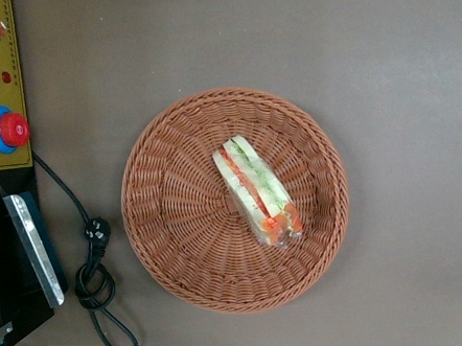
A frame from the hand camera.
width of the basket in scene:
11.5 inches
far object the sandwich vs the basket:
the basket
